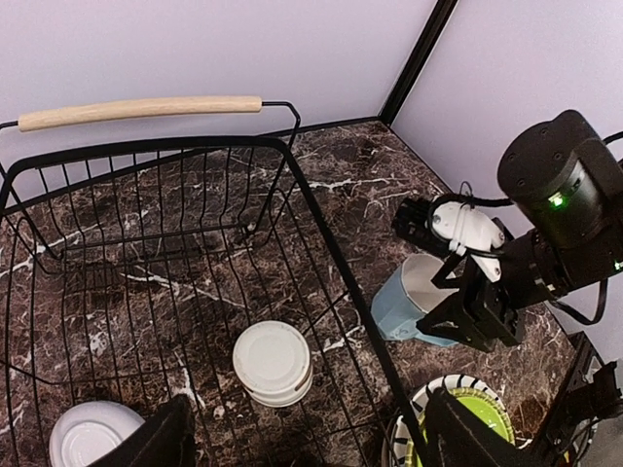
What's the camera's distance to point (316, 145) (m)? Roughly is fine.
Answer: Depth: 0.64 m.
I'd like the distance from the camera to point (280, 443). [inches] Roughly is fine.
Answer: Looks like 12 in.
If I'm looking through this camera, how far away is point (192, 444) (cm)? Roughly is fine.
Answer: Maybe 9 cm.
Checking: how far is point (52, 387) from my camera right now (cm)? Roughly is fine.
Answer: Close to 27 cm.
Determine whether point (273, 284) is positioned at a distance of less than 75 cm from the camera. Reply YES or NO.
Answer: YES
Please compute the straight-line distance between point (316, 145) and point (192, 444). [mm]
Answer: The distance is about 603 mm.
